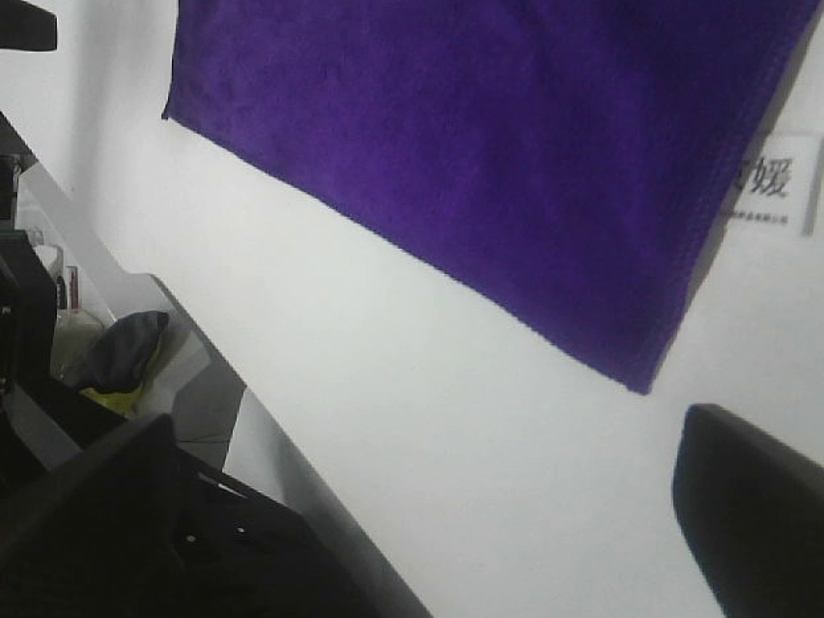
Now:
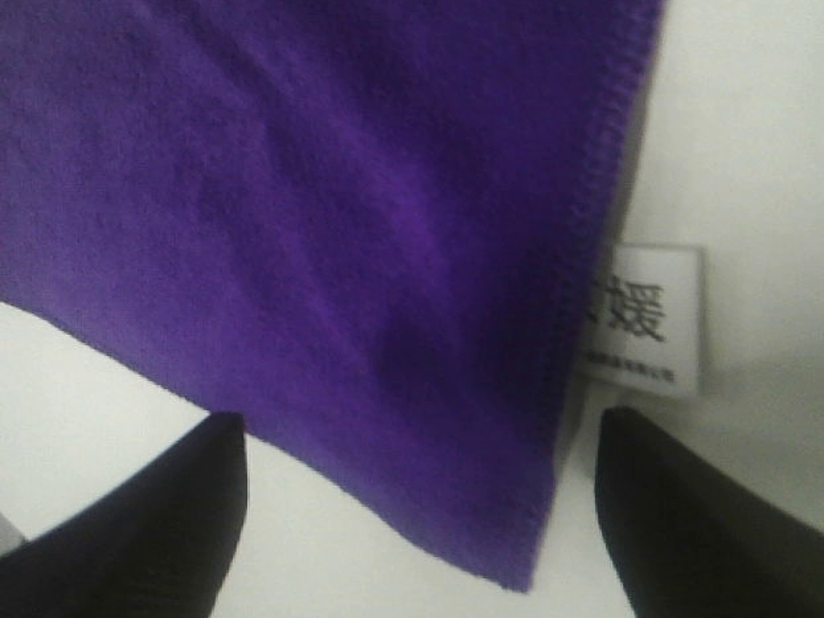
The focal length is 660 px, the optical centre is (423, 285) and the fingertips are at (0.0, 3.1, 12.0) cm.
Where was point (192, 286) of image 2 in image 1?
[444, 169]
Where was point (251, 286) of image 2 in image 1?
[489, 167]
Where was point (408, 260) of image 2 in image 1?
[615, 145]
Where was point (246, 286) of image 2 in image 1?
[485, 168]
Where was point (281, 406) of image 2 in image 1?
[487, 257]
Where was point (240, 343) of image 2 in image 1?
[468, 211]
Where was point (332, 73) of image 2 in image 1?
[596, 17]
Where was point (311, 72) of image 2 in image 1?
[580, 16]
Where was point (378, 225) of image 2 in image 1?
[599, 122]
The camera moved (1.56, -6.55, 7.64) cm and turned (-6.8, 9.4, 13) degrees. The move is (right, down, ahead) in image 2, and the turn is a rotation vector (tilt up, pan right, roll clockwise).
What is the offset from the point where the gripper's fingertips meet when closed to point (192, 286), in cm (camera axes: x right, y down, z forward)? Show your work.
In image 1: (444, 169)
Lens distortion: small
Without the rotation = (444, 169) rotated by (6.8, -9.4, -13) degrees = (298, 95)
Shift in y = 95 − 286 = -191 px
Pixels from centre = 95 − 285 = -190 px
Depth = (focal length × move down − pixels from centre × move ahead) ÷ shift = (660 × (-6.55) − (-190) × 7.64) ÷ (-191) = (-4323 − (-1451.6)) ÷ (-191) = -2871.4 ÷ (-191) = 15.0 cm
Right of the camera = (x − centre x) × depth ÷ focal length = (192 − 423) × 15.0 ÷ 660 = -5.2 cm
Down from the camera = (y − centre y) × depth ÷ focal length = (286 − 285) × 15.0 ÷ 660 = 0.0 cm
From the fingertips = (right, down, depth) − fingertips = (-5.2, 0.0, 15.0) − (0.0, 3.1, 12.0) = (-5.2, -3.1, 3.0) cm
Between the fingers? no
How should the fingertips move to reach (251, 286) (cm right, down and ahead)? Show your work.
In image 1: (489, 167)
Lens distortion: small
Without the rotation = (489, 167) rotated by (6.8, -9.4, -13) degrees = (343, 85)
Shift in y = 85 − 286 = -201 px
Pixels from centre = 85 − 285 = -200 px
Depth = (focal length × move down − pixels from centre × move ahead) ÷ shift = (660 × (-6.55) − (-200) × 7.64) ÷ (-201) = (-4323 − (-1528)) ÷ (-201) = -2795 ÷ (-201) = 13.9 cm
Right of the camera = (x − centre x) × depth ÷ focal length = (251 − 423) × 13.9 ÷ 660 = -3.6 cm
Down from the camera = (y − centre y) × depth ÷ focal length = (286 − 285) × 13.9 ÷ 660 = 0.0 cm
From the fingertips = (right, down, depth) − fingertips = (-3.6, 0.0, 13.9) − (0.0, 3.1, 12.0) = (-3.6, -3.1, 1.9) cm
Between the fingers? no
